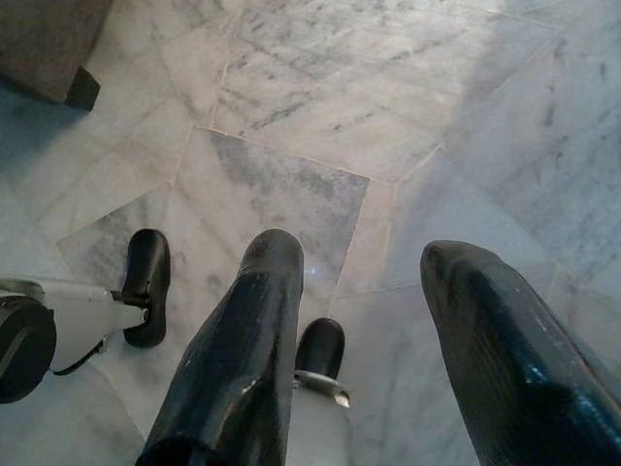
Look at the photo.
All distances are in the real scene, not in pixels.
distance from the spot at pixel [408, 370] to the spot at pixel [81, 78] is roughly 70 cm
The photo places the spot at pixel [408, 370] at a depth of 63 cm.
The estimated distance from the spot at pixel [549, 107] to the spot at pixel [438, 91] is 18 cm.
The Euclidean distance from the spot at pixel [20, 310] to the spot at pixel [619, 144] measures 81 cm.
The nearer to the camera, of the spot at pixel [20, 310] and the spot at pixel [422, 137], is the spot at pixel [20, 310].
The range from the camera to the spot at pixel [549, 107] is 63 cm.
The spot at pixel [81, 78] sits 62 cm from the camera.
